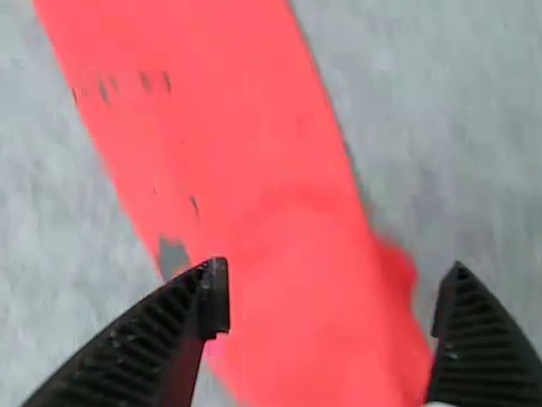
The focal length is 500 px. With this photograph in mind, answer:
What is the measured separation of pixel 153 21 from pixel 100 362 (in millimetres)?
244

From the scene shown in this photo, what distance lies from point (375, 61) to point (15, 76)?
0.688 ft

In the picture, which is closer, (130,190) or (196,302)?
(196,302)

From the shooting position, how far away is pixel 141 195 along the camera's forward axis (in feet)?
0.931

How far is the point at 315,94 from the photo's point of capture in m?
0.296

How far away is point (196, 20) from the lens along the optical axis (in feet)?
0.961

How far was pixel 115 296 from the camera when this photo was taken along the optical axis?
278 mm

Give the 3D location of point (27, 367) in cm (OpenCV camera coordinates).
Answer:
(-13.2, 8.9, 27.2)

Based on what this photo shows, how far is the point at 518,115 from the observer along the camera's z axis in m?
0.305

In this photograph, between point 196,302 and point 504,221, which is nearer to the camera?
point 196,302

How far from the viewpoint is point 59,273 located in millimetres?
277

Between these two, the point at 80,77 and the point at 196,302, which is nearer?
the point at 196,302

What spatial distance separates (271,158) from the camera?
0.291 meters

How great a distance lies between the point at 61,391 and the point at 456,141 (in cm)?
26.9

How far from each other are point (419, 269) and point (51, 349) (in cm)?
20.9

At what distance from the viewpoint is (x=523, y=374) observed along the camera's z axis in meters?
0.087

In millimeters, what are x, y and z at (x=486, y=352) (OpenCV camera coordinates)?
(38, 26, 92)

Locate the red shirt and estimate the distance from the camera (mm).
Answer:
(205, 128), 289 mm
